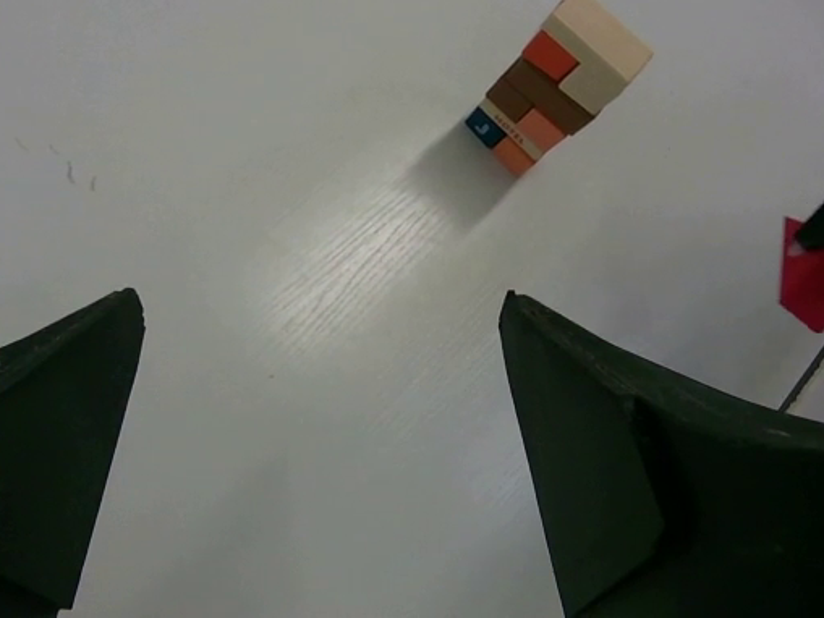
Tell me which way, left or right, the TCP should go for the red block located at column 818, row 279. right
Approach-axis distance from fingertips to the red block located at column 818, row 279, please. In centimetres, please. Leave out the unit. 9.2
how much distance between gripper fingers and the orange block located at column 544, row 52
In centimetres, please. Leave out the unit. 30.0
State the distance between the gripper fingertips and the pale wood block located at column 580, row 23. In centimetres, please. Leave out the unit. 28.9
